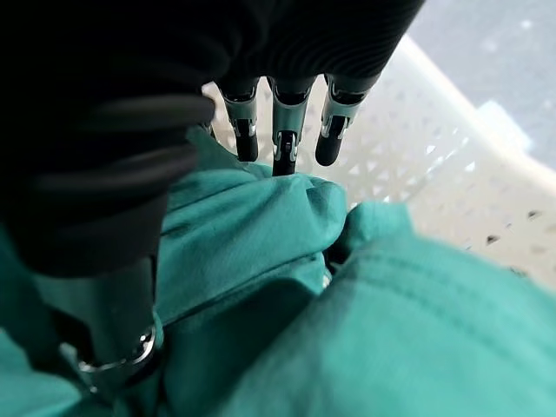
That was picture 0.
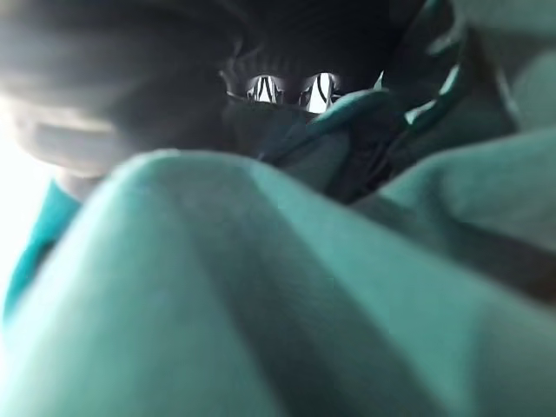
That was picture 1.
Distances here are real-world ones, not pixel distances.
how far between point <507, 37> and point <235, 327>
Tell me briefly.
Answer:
About 7.2 centimetres, straight-line.
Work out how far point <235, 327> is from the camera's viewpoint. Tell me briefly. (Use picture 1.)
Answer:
Approximately 3.3 centimetres.
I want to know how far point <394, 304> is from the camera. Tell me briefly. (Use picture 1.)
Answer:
It's roughly 3.2 centimetres from the lens.
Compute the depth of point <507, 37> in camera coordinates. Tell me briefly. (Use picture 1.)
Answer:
That's 5.2 centimetres.
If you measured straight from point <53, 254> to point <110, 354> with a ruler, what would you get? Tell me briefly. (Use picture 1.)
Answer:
It's about 3.2 centimetres.
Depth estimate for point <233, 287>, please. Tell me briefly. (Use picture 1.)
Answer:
Roughly 3.7 centimetres.
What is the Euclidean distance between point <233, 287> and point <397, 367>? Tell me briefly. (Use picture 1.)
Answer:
Looks like 2.1 centimetres.
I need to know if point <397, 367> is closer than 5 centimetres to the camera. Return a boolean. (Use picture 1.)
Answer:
true
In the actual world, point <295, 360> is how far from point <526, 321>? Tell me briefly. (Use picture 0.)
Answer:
approx 8.5 centimetres
